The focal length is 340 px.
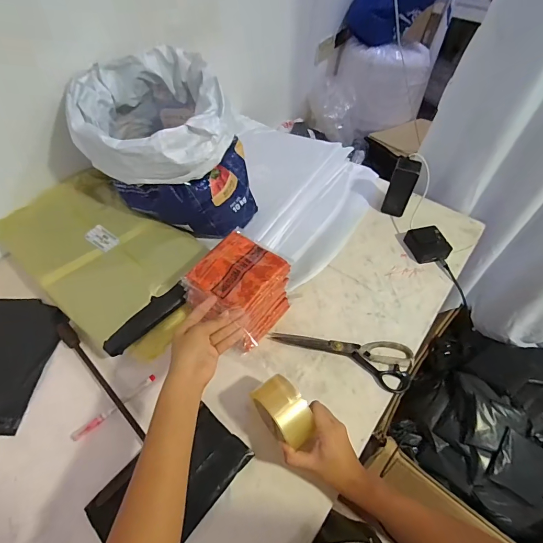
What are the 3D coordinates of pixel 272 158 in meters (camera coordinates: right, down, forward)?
(0.004, -0.320, 0.962)

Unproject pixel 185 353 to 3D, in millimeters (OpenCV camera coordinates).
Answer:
(-107, 102, 423)

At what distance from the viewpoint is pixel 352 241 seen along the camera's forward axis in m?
0.783

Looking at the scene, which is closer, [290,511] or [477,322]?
[290,511]

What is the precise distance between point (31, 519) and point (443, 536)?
520mm

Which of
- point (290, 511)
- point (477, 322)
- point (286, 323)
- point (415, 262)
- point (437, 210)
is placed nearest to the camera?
point (290, 511)

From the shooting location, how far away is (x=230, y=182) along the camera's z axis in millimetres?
701

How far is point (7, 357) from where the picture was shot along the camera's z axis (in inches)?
24.57

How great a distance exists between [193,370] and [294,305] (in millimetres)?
294

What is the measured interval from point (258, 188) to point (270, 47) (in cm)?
61.7

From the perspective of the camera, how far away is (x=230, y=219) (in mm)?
730

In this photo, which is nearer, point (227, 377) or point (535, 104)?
point (227, 377)

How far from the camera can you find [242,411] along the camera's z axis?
55.0cm

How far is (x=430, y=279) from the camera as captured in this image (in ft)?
2.342

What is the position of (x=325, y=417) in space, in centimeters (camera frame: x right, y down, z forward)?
(7.3, 20.0, 46.4)

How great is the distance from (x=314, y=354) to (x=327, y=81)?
121.8 cm

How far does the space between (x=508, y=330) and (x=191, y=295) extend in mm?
942

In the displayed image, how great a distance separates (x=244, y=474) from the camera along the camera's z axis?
48.8 cm

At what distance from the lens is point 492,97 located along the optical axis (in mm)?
692

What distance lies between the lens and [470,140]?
0.778 metres

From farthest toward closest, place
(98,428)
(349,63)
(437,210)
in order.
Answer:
(349,63)
(437,210)
(98,428)

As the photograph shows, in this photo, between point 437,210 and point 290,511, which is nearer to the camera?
point 290,511

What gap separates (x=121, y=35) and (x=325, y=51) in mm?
993
